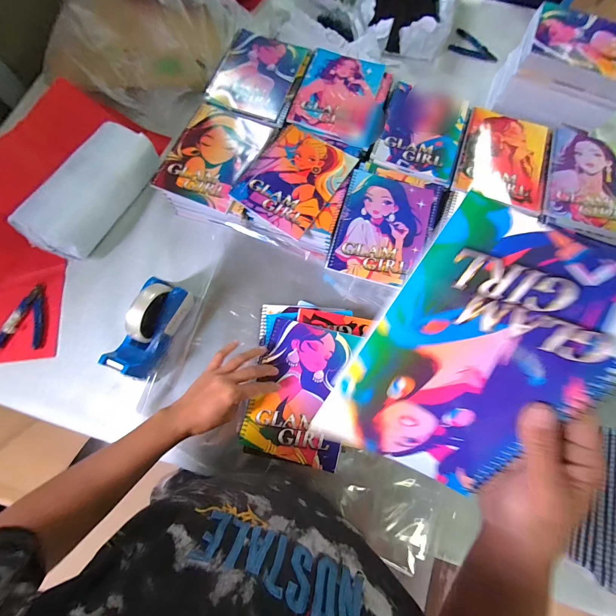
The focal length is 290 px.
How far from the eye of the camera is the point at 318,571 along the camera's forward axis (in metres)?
0.23

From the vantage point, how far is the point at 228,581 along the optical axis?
18.8cm

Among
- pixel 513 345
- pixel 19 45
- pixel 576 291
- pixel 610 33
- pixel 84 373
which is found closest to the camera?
pixel 576 291

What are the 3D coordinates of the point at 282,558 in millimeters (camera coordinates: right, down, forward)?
(-20, 192, 224)

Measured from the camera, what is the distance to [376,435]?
23.3 cm

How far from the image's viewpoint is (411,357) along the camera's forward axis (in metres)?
0.20

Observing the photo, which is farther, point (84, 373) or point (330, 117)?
point (330, 117)

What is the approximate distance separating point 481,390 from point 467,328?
54 millimetres

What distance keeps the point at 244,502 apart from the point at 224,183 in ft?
1.56

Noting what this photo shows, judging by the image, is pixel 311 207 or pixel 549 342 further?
pixel 311 207

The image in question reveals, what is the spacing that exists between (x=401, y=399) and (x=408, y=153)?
1.629 feet

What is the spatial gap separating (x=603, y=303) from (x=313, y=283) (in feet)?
1.36

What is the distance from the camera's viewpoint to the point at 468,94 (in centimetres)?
68.6

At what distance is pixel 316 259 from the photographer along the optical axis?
54.7cm

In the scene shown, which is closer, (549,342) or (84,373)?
(549,342)

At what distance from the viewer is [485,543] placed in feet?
0.74

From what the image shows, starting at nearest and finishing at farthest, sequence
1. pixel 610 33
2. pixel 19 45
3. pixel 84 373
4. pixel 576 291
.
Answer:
pixel 576 291 → pixel 84 373 → pixel 610 33 → pixel 19 45

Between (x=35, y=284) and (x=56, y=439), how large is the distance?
30.7 centimetres

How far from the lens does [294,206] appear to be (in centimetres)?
50.2

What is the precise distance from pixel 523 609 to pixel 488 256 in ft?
0.86

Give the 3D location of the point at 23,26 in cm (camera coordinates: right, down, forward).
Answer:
(-66.1, -65.5, 67.9)

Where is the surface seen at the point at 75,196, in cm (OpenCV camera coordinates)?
(-38.6, -18.6, 48.5)

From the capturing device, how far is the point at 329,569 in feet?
0.76
